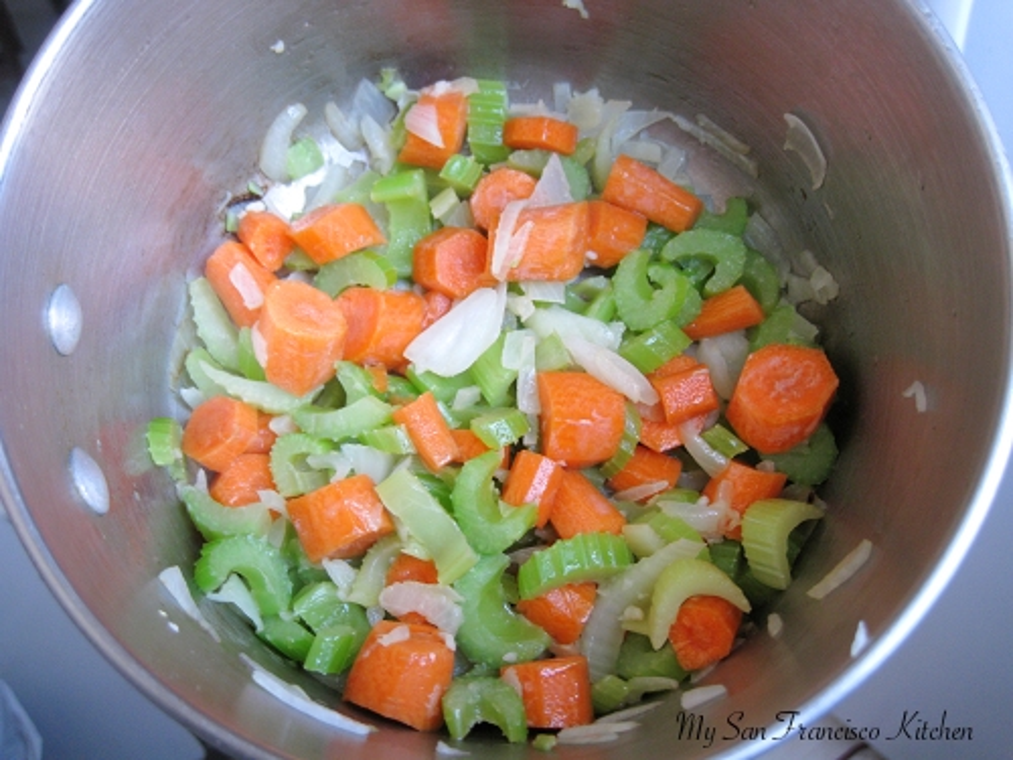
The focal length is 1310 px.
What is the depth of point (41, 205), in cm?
28.8
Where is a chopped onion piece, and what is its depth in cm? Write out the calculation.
Location: (302, 700)
Endpoints: (240, 655), (363, 734)
Span in pixels = sqrt((363 - 240)^2 + (734 - 655)^2) = 146 px
Physical span ≈ 3.2 cm
Distance = focal length * physical span / span in pixels = 1310 * 3.2 / 146 = 28.7 cm
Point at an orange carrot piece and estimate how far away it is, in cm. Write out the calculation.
Location: (300, 335)
Endpoints: (296, 280), (304, 392)
Span in pixels = sqrt((304 - 296)^2 + (392 - 280)^2) = 112 px
Physical span ≈ 2.8 cm
Distance = focal length * physical span / span in pixels = 1310 * 2.8 / 112 = 32.7 cm
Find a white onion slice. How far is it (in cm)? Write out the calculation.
Location: (460, 333)
Endpoints: (418, 369), (505, 294)
Span in pixels = sqrt((505 - 418)^2 + (369 - 294)^2) = 115 px
Physical span ≈ 2.9 cm
Distance = focal length * physical span / span in pixels = 1310 * 2.9 / 115 = 33.0 cm
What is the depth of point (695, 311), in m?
0.341
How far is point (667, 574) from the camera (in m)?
0.301
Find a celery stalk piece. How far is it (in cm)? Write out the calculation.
Location: (428, 523)
Endpoints: (390, 477), (464, 572)
Span in pixels = sqrt((464 - 390)^2 + (572 - 477)^2) = 120 px
Physical span ≈ 2.8 cm
Distance = focal length * physical span / span in pixels = 1310 * 2.8 / 120 = 30.6 cm
